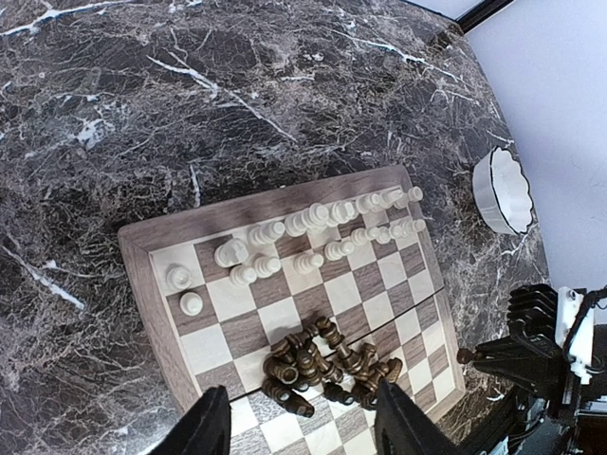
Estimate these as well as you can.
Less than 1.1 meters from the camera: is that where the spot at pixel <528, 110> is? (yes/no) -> yes
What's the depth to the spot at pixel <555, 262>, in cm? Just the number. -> 57.1
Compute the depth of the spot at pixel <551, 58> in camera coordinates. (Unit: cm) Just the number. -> 47.4
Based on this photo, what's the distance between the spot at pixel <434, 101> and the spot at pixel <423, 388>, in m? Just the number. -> 0.393
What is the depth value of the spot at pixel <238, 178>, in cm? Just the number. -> 27.9
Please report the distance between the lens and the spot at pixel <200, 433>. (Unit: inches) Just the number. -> 2.5
